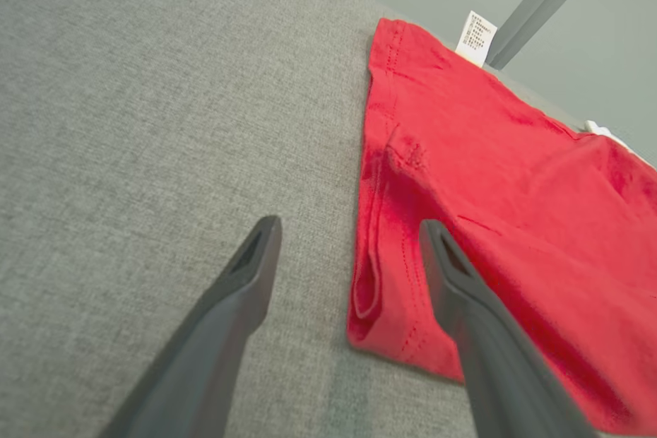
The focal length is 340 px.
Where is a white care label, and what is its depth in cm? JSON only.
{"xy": [472, 46], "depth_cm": 23.8}
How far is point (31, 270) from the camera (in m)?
0.091
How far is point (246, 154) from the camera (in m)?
0.137
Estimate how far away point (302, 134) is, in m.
0.155
